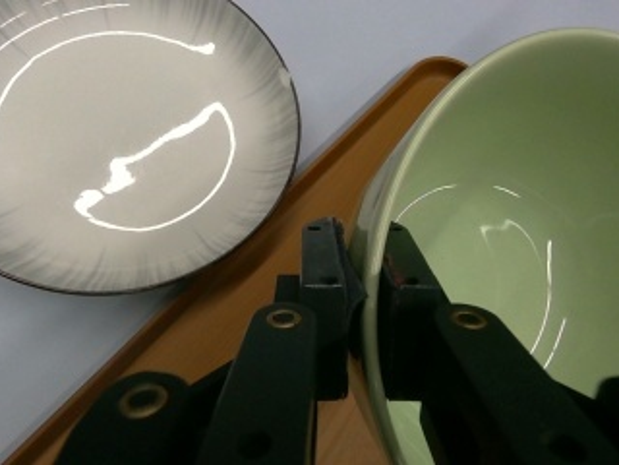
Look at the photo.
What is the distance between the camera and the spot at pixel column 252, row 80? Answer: 23.8 cm, roughly.
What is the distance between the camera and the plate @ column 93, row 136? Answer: 22.1 cm, roughly.
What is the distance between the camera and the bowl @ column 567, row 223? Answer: 13.5 cm, roughly.
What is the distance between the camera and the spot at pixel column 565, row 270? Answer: 13.8 cm, roughly.
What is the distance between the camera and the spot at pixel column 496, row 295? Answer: 13.8 cm, roughly.
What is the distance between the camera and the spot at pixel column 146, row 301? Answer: 21.3 cm, roughly.
